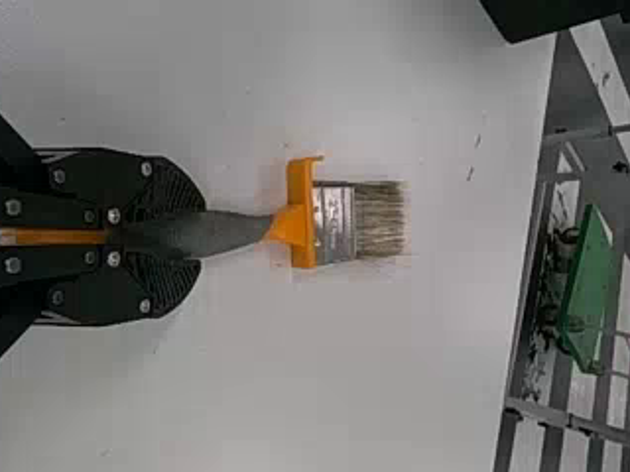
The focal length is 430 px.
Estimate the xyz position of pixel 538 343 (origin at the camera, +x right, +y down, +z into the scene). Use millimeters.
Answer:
(1256, 604, 2347)

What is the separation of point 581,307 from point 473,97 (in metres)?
2.36

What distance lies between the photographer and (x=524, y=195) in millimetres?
471

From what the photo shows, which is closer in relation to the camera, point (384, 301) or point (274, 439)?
point (274, 439)

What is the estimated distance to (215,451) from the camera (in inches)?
8.80

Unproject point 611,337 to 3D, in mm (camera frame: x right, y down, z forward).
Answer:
(2202, 755, 3073)

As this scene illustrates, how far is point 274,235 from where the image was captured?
239mm

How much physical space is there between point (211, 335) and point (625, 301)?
14.013 feet

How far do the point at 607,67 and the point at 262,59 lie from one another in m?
4.25

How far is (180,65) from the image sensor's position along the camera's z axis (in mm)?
214

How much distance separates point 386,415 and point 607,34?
4.54 metres

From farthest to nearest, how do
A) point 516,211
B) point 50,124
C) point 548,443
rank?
1. point 548,443
2. point 516,211
3. point 50,124

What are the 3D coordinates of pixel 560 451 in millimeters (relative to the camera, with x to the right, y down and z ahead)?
(1502, 1324, 2547)

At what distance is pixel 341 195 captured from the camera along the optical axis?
264mm

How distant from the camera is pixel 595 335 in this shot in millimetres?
2381

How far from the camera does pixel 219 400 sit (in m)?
0.23

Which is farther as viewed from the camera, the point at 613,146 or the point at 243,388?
the point at 613,146

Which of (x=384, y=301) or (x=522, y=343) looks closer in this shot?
(x=384, y=301)

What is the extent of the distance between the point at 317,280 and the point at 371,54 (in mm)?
170

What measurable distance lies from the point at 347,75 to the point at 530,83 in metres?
0.31

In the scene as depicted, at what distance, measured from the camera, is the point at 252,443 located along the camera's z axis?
23.8 cm

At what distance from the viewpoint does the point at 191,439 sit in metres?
0.21

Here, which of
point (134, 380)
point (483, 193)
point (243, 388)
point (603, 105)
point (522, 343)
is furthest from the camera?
point (603, 105)
